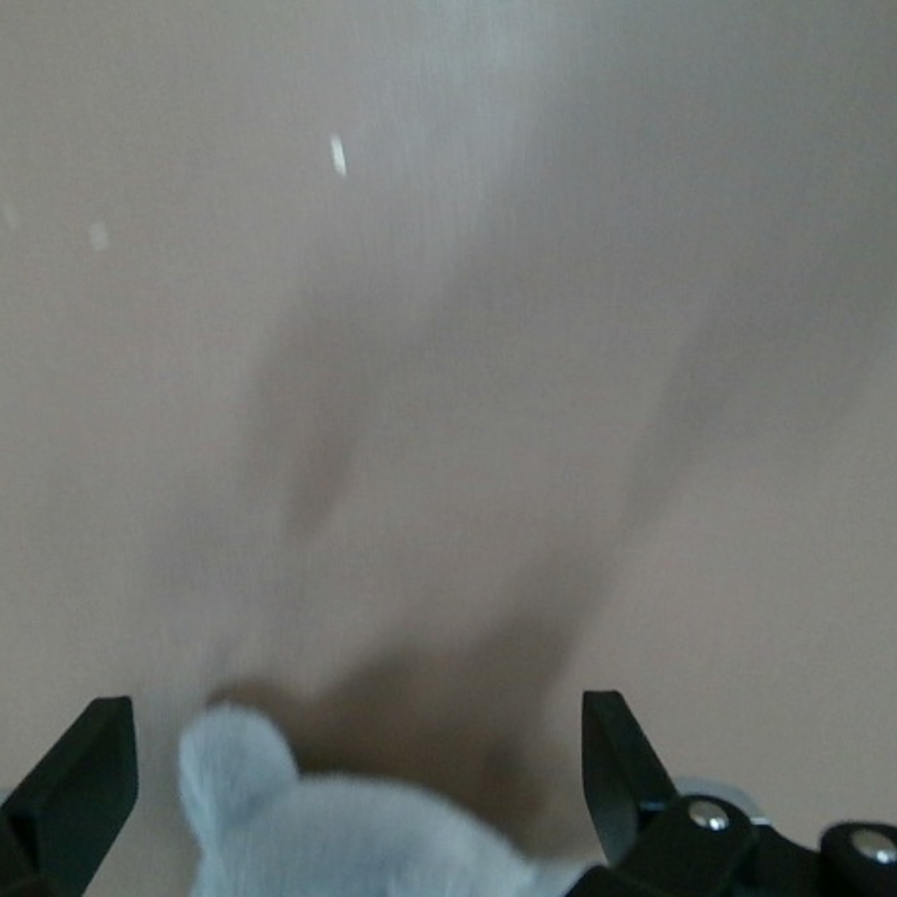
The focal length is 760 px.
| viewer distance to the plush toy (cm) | 18.2 |
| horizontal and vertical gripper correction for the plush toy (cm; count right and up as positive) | (-2.0, -3.9) |
